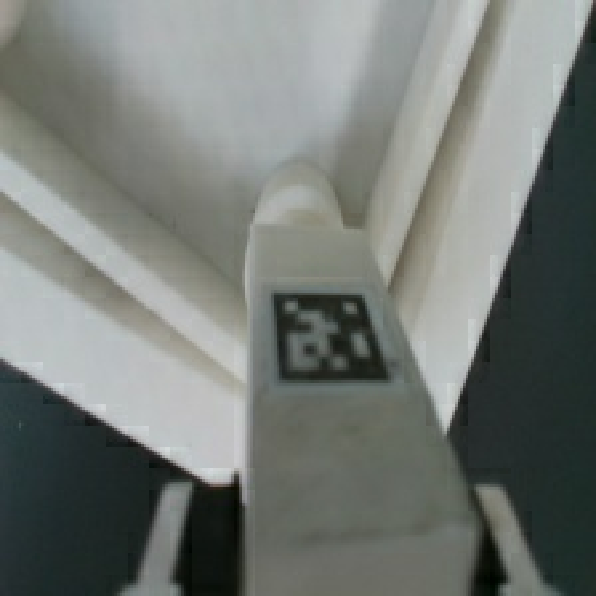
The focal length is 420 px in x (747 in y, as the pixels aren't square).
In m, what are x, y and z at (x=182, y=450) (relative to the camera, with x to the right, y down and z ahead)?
(-0.039, 0.029, 0.138)

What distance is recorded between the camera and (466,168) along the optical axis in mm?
125

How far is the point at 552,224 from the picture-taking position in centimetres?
15.8

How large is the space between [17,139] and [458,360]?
5.61 inches

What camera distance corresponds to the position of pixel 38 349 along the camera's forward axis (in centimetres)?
12.9

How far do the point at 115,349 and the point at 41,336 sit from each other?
0.02 meters

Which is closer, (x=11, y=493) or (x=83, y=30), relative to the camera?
(x=83, y=30)

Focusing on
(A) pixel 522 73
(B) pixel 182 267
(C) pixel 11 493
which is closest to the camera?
(A) pixel 522 73

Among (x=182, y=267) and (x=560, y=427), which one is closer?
(x=182, y=267)

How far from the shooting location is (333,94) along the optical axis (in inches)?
5.66

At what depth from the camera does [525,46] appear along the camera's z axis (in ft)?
0.39

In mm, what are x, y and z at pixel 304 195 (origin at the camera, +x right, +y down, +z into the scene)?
(1, -16, 124)

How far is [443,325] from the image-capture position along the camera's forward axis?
0.438ft

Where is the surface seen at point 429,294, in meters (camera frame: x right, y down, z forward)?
(0.040, 0.000, 0.131)

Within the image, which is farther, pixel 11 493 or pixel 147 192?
pixel 11 493

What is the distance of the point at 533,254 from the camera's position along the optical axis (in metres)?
0.16

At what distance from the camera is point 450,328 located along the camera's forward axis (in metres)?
0.13

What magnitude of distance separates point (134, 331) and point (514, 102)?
119 mm

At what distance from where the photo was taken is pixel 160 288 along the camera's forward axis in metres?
0.13

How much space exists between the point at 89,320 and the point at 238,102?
61 mm

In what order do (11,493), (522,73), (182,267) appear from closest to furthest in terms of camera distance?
1. (522,73)
2. (182,267)
3. (11,493)

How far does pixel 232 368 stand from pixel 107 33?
7.4cm

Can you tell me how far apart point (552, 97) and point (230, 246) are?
0.10 m
